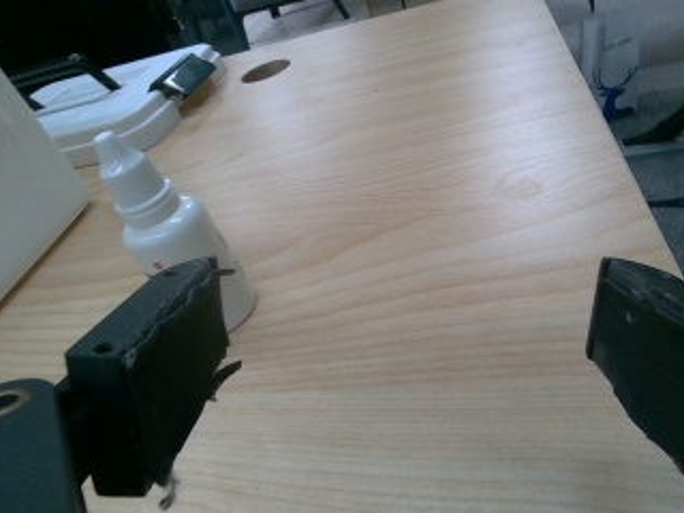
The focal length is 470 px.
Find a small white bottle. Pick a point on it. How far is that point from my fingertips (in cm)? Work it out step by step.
Where the fingertips would meet: pixel (405, 283), depth ≈ 11.2 cm
Small white bottle: pixel (172, 236), depth ≈ 15.7 cm
Ahead = object depth - fingertip depth = 15.7 - 11.2 = 4.5 cm
Right of the fingertips ≈ -7.5 cm
Down from the fingertips ≈ -1.3 cm
Total distance = sqrt(ahead^2 + right^2 + down^2) = sqrt(4.5^2 + (-7.5)^2 + (-1.3)^2) = 8.8 cm
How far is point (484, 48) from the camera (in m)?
0.334
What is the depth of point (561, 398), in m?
0.129
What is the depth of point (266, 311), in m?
0.189
